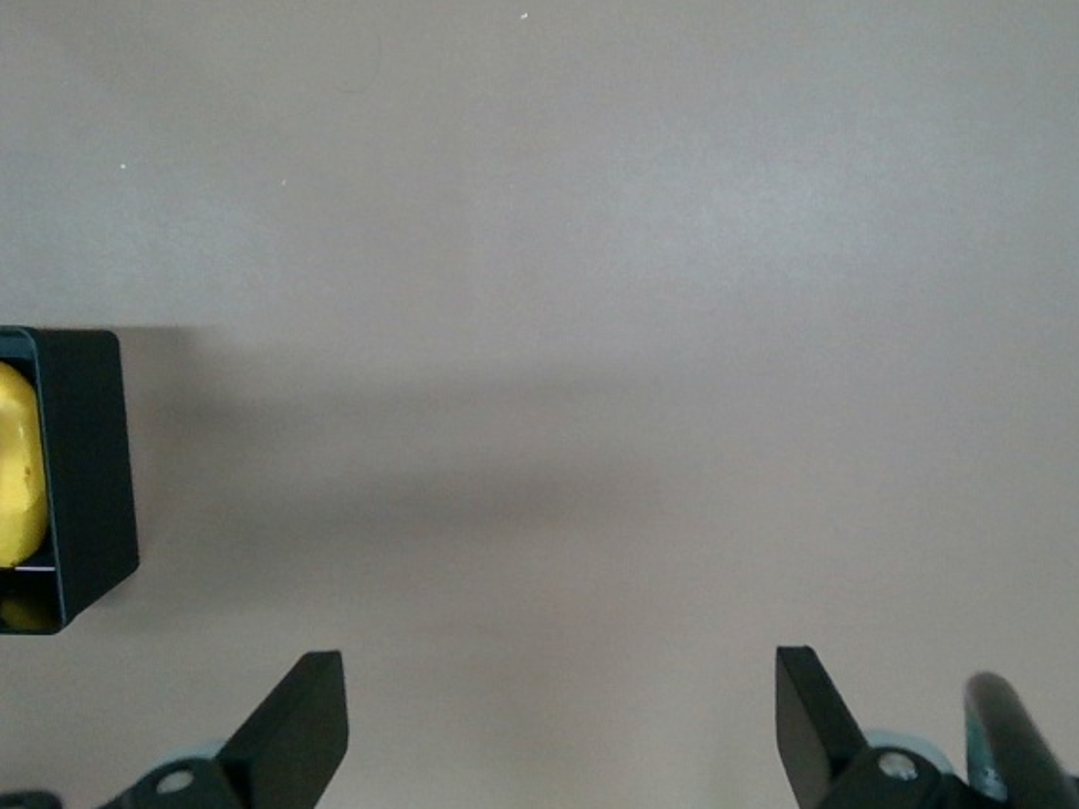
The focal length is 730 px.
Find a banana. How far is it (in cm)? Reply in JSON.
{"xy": [23, 477], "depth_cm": 55.3}
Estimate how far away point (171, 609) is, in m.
0.67
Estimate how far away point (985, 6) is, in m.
0.57
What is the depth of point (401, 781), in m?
0.69
